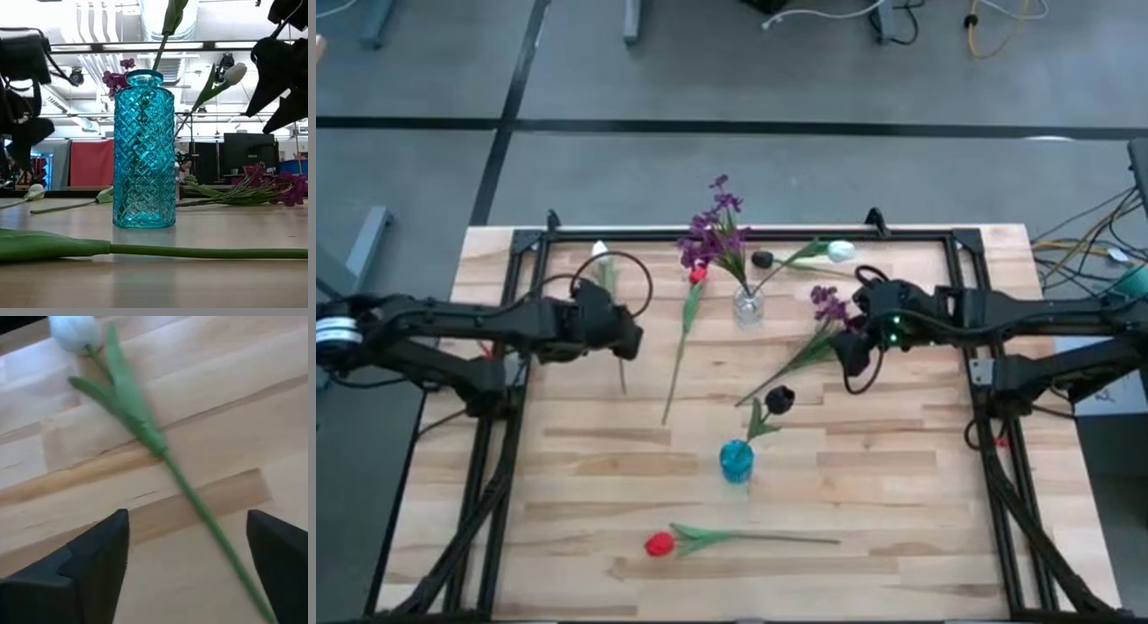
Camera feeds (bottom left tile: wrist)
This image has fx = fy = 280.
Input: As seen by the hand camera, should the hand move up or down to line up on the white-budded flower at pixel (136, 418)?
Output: up
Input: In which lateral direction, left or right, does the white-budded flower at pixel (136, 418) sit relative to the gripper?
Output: left
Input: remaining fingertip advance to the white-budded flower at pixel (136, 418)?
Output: 89 mm
